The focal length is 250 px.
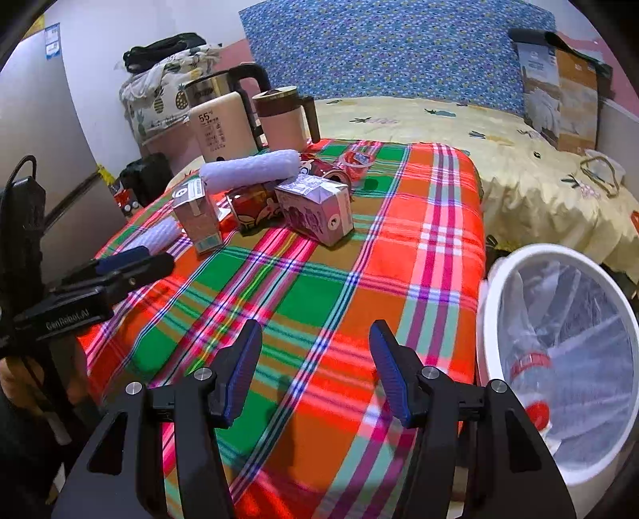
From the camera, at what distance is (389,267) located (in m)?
0.201

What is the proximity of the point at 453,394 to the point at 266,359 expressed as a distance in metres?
0.130

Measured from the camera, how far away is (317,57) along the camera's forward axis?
1060 millimetres

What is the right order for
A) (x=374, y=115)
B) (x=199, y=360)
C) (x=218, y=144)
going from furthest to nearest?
(x=374, y=115) → (x=218, y=144) → (x=199, y=360)

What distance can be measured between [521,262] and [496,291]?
60 millimetres

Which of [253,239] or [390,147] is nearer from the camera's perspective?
[253,239]

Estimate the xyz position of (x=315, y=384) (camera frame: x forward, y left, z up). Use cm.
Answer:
(14.5, -0.2, -7.6)

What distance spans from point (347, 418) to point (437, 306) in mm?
102

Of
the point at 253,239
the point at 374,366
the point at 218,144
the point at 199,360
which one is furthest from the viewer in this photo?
the point at 218,144

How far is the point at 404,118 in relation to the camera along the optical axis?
83.4cm

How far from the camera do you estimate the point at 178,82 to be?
30.84 inches

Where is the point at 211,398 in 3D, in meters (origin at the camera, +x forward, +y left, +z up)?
(0.068, 0.033, -0.044)

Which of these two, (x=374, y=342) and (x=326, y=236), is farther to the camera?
(x=326, y=236)

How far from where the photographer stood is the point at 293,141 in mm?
422

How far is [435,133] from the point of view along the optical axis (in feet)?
2.186

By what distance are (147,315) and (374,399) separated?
0.743 feet

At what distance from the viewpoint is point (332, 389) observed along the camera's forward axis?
0.461 feet

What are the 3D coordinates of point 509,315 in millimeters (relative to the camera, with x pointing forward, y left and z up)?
(214, -230, -58)

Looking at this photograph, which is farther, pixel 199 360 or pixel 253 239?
pixel 253 239

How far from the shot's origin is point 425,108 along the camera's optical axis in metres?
0.942

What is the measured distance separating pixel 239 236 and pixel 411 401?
251 mm

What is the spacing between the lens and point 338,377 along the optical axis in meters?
0.146

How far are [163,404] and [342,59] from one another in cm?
157.4
